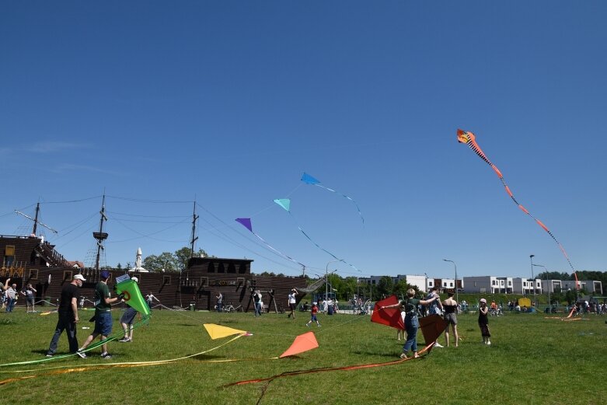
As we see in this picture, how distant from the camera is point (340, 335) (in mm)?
18266

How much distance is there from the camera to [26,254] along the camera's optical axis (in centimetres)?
4909

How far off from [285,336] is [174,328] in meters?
5.17

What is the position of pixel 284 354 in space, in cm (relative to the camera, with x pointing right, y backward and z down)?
(-49, -1193, 395)

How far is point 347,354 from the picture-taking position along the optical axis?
12.6 m

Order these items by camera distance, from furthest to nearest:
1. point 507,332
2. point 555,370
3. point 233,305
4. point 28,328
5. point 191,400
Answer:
point 233,305, point 507,332, point 28,328, point 555,370, point 191,400

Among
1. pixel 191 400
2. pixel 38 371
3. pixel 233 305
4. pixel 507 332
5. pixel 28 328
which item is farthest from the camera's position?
pixel 233 305

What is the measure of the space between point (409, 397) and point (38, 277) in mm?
50703

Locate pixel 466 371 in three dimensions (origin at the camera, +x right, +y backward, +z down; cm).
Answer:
(366, -1025, 380)

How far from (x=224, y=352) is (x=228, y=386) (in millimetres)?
4312

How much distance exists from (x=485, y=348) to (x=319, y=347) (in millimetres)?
5273

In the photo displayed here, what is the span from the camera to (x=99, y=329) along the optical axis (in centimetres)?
1099

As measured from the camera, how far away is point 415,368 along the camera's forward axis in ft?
34.4

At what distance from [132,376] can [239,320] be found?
18.2m

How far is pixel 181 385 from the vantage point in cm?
832

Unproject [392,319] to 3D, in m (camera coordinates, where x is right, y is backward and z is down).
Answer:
(2.73, -14.11, 3.62)

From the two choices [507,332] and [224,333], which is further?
[507,332]

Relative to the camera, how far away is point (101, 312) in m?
11.0

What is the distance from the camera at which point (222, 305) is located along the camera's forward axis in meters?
48.4

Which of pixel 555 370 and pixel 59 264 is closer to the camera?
pixel 555 370

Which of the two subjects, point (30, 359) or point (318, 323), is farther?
point (318, 323)

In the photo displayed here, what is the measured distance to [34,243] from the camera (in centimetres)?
4978

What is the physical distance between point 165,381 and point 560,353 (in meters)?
11.6
